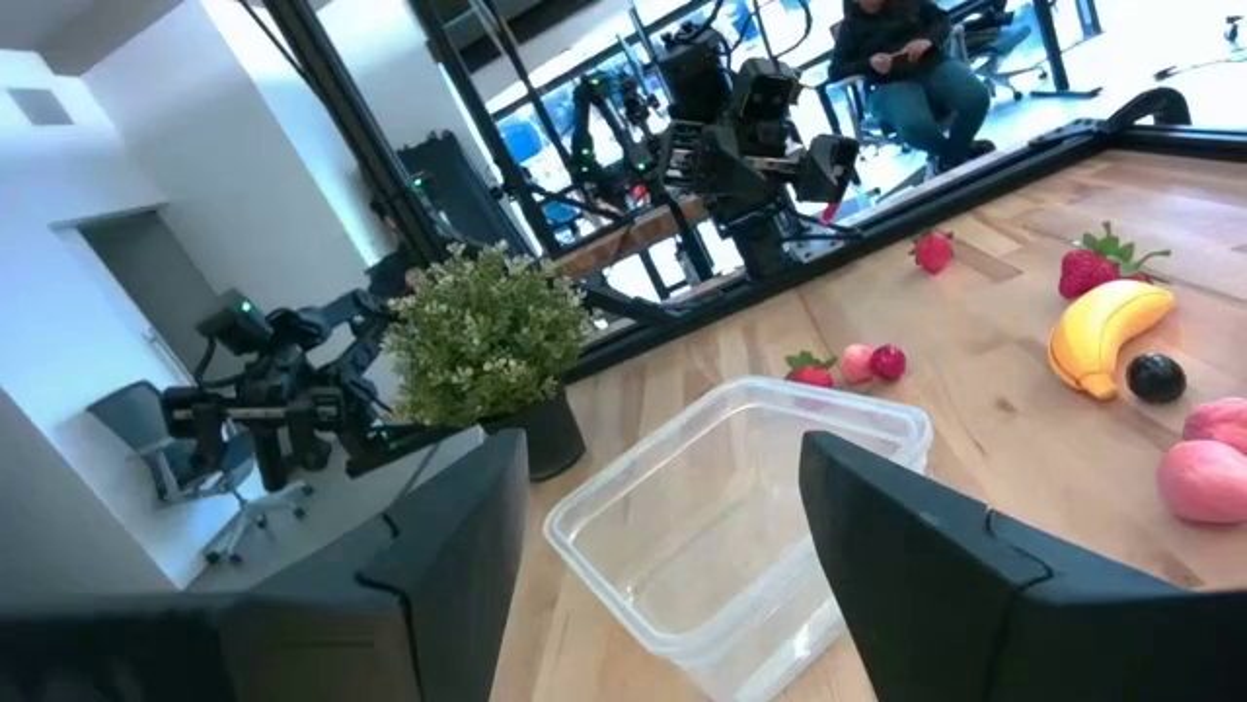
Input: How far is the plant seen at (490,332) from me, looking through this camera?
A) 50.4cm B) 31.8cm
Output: A
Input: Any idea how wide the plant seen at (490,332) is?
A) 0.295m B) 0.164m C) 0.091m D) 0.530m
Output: B
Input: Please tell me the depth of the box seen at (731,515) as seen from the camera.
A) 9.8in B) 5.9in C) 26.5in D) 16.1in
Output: D
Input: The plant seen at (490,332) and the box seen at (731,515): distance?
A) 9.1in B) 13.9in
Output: A
